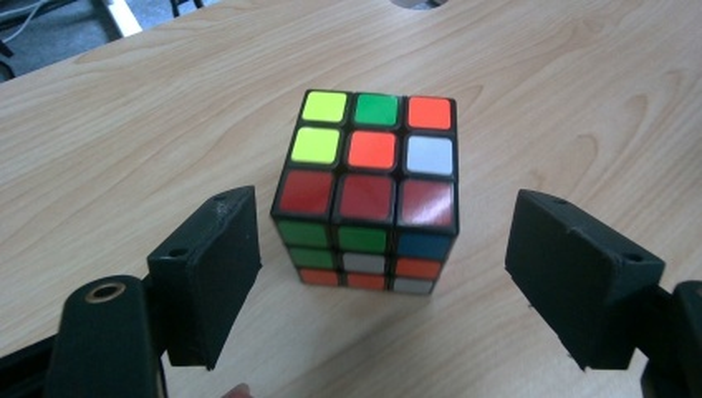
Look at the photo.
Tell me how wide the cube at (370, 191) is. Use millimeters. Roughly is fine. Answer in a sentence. To grasp the cube at (370, 191), the gripper must open about 54mm.
